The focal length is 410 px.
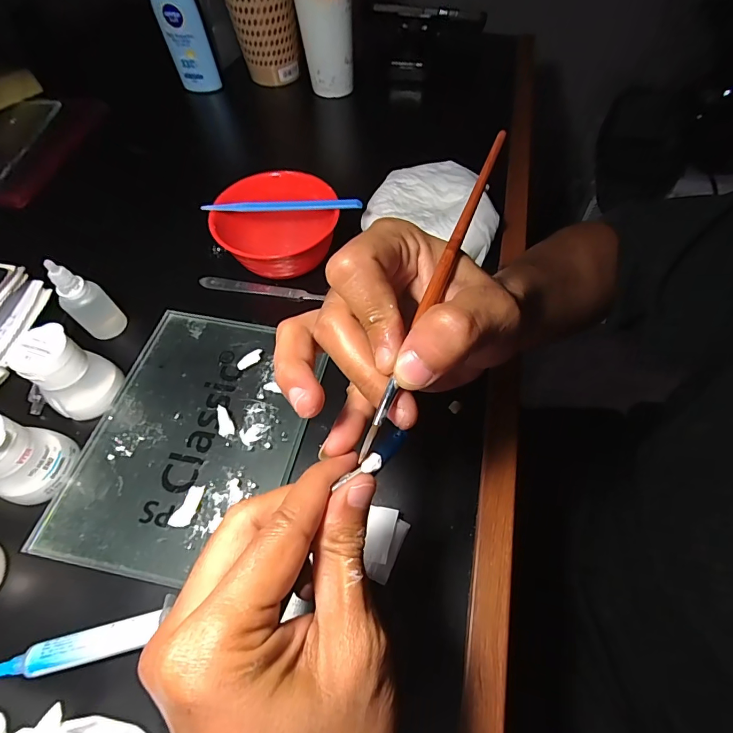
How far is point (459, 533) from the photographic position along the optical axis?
26.9 centimetres

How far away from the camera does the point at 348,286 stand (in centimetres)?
16.4

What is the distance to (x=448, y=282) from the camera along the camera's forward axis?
0.184m

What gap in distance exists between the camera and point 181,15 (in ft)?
1.701

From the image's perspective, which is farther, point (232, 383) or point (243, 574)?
point (232, 383)

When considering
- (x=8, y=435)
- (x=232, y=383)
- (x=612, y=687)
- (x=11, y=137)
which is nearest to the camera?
(x=8, y=435)

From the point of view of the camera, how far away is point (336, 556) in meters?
0.154

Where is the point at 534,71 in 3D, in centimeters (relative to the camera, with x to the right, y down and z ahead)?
(32.1, -55.6, 77.9)

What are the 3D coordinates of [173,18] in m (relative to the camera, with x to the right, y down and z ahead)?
(-0.226, -0.412, 0.521)

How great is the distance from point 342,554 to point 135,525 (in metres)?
0.197

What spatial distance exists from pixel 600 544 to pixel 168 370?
18.95 inches

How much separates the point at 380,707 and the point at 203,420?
0.237m

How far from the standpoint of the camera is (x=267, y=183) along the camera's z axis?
397mm

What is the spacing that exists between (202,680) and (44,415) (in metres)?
0.304

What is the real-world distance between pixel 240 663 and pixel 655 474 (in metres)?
0.349

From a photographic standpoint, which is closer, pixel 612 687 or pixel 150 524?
pixel 150 524

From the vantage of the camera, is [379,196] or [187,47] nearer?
[379,196]

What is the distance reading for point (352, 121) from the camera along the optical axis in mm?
681

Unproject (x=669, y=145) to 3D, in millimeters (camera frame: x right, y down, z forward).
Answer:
(614, -447, 811)

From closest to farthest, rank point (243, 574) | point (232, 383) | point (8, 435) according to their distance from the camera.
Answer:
point (243, 574)
point (8, 435)
point (232, 383)

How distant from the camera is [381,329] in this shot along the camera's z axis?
16.4 centimetres

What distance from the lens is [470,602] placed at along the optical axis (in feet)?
0.810
